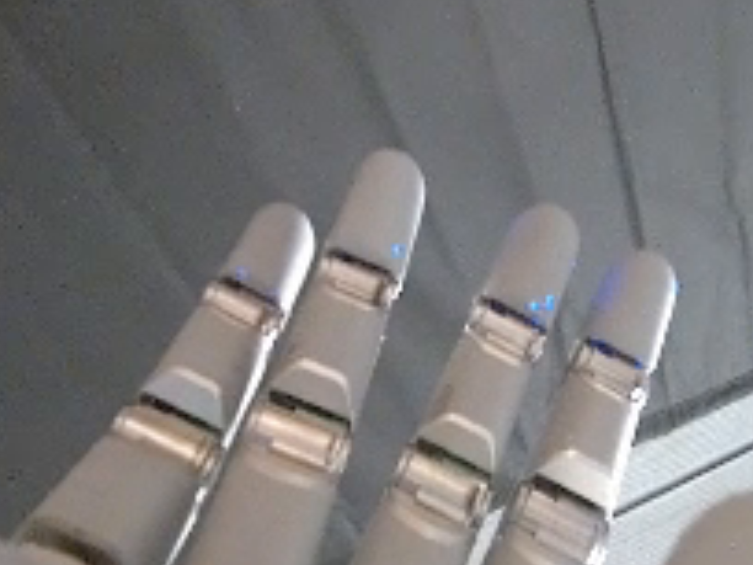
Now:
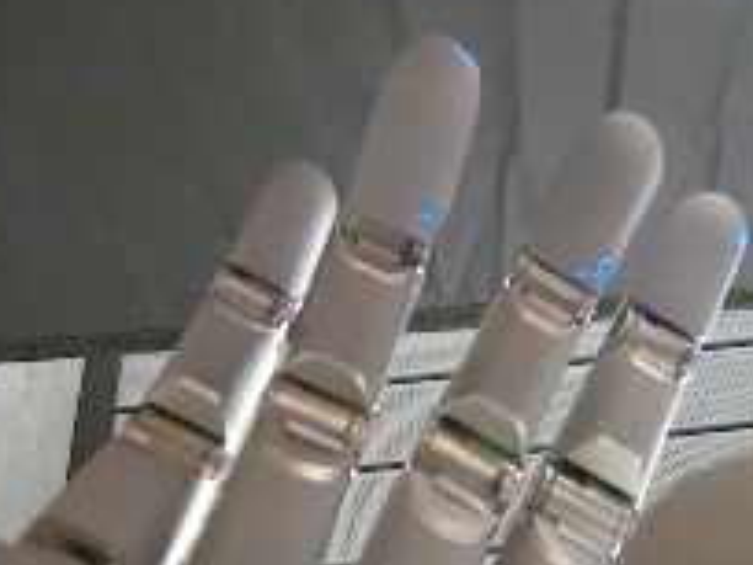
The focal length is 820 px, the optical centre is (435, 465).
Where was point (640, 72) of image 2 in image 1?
[653, 188]
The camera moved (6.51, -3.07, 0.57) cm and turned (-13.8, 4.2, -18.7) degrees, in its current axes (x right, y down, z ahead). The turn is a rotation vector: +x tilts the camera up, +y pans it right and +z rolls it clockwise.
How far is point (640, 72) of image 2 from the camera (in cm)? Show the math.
Match in image 1: (653, 188)
Lens distortion: small, but non-square pixels can throw off triangulation
Depth by eye ≈ 67.2 cm
